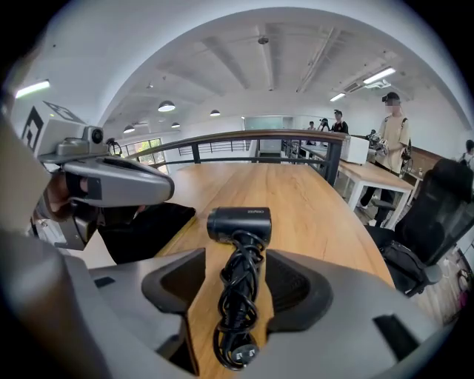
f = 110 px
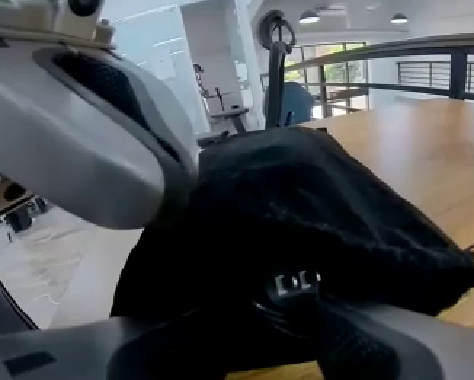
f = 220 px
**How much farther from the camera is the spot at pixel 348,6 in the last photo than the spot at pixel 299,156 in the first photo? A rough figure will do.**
2.0 m

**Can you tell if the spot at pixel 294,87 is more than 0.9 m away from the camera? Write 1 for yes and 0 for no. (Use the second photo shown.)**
1

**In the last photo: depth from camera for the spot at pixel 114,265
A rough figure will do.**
around 0.2 m

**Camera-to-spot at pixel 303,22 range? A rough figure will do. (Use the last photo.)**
around 4.1 m

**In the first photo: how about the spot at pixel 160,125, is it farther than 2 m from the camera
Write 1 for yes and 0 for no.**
1

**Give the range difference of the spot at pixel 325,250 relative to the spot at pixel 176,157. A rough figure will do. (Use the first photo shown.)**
around -6.2 m

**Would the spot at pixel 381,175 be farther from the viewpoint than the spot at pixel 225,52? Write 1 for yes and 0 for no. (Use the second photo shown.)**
0

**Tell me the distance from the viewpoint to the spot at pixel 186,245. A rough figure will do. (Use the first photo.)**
around 0.2 m

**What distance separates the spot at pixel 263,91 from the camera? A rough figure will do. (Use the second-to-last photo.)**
around 3.9 m

